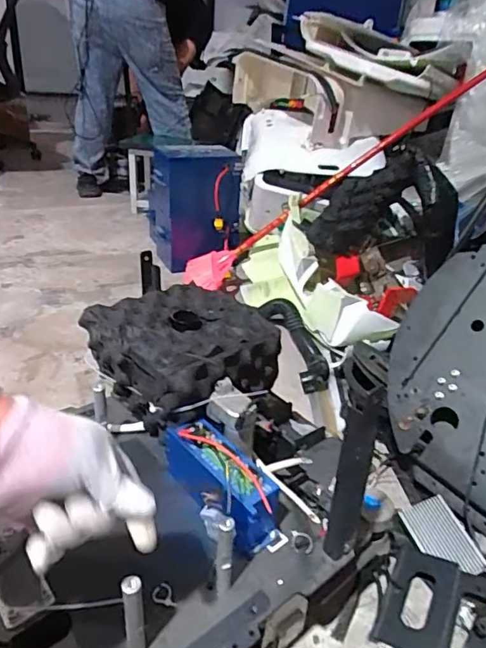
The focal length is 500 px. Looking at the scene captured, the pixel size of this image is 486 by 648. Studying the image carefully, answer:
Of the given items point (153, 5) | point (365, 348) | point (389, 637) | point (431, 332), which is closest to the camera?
point (389, 637)

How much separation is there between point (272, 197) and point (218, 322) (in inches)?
36.94

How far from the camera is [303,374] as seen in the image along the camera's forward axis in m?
1.064

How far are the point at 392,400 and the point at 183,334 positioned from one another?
1.311 feet

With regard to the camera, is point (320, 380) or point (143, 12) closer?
point (320, 380)

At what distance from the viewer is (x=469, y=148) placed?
1.724 meters

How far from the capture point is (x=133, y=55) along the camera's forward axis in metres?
2.108

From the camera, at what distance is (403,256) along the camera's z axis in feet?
4.623

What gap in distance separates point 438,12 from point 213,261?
1.132 metres

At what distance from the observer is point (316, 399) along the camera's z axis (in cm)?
108.3

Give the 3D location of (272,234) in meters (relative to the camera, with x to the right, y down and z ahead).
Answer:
(0.091, -0.279, 1.552)

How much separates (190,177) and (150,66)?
819 mm

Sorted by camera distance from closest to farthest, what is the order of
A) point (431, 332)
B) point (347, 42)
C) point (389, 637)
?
point (389, 637) → point (431, 332) → point (347, 42)

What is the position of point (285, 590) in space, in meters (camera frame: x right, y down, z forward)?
(0.044, 0.273, 0.515)

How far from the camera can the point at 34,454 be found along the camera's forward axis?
0.305 m

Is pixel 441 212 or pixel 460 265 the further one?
pixel 441 212

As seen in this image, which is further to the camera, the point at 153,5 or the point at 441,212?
the point at 153,5

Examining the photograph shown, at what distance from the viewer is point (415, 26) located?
1697 millimetres

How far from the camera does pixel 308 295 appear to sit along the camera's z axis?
134.5 centimetres

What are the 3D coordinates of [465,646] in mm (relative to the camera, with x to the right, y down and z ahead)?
(271, 393, 611)

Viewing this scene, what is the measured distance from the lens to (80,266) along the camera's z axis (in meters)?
1.615

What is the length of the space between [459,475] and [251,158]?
1.208m

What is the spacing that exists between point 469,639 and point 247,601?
0.317 metres
